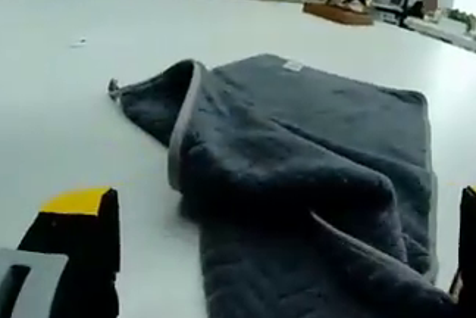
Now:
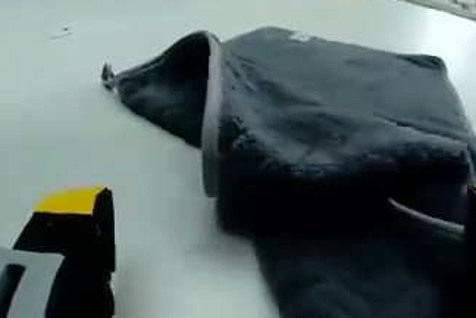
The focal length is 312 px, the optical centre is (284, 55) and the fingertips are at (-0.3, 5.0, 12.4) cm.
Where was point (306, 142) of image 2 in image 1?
[250, 158]
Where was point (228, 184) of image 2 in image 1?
[192, 185]
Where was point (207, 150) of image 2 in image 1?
[172, 155]
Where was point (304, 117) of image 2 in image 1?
[257, 138]
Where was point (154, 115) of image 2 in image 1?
[148, 126]
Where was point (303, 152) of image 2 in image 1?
[244, 165]
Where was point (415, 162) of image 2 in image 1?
[334, 185]
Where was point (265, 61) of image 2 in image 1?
[253, 87]
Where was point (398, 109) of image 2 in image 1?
[362, 140]
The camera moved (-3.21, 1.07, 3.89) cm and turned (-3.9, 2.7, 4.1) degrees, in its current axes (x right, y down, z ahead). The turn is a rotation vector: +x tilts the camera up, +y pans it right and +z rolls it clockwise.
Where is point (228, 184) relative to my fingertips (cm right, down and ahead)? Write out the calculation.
In image 1: (192, 185)
Lens distortion: too large to triangulate
Depth by eye: about 14.2 cm
Right of the camera: about -2.8 cm
Down from the camera: about 6.3 cm
From the fingertips = (right, down, depth) - fingertips = (-2.8, 6.3, 14.2) - (-0.3, 5.0, 12.4) = (-2.5, 1.3, 1.8) cm
If I closed now, would that point be between the fingertips? no
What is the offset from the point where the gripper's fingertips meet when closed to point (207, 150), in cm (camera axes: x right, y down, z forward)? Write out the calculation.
In image 1: (172, 155)
Lens distortion: too large to triangulate
Depth by eye: about 13.5 cm
Right of the camera: about -3.5 cm
Down from the camera: about 4.4 cm
From the fingertips = (right, down, depth) - fingertips = (-3.5, 4.4, 13.5) - (-0.3, 5.0, 12.4) = (-3.2, -0.6, 1.1) cm
If I closed now, would that point be between the fingertips? maybe
